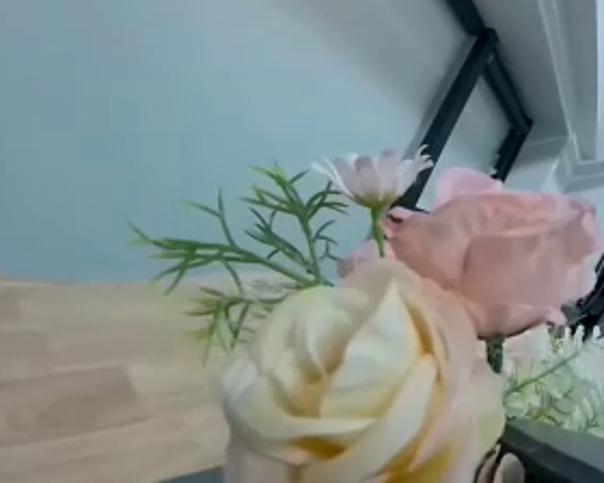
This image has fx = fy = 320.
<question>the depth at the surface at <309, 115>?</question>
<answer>100.3 centimetres</answer>
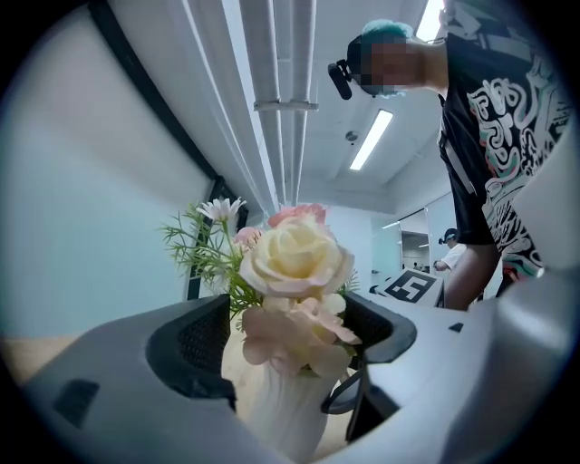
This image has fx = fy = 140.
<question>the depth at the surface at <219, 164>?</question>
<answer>107.6 centimetres</answer>
